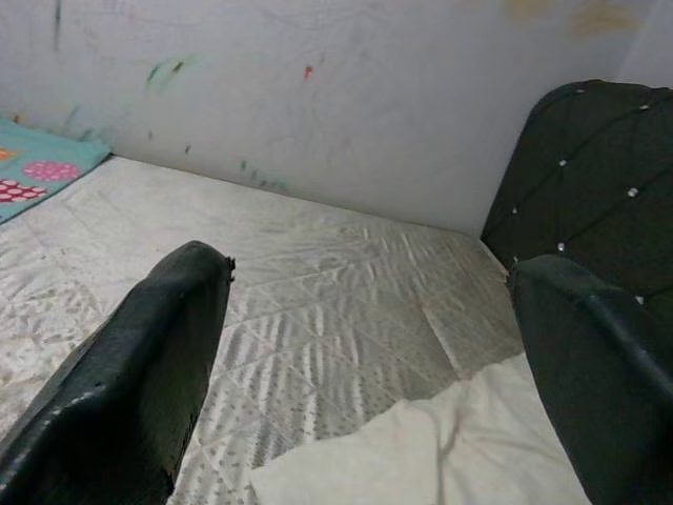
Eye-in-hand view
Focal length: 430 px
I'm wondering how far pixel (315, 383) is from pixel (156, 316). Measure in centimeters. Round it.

My estimate is 62 centimeters.

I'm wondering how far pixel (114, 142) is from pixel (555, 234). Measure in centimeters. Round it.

My estimate is 131 centimeters.

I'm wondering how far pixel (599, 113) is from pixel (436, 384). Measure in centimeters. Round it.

My estimate is 78 centimeters.

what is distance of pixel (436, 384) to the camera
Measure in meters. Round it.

About 0.73 meters from the camera.

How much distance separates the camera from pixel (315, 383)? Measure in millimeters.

Estimated at 655 millimeters.

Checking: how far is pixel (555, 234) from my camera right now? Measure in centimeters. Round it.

Looks like 108 centimeters.

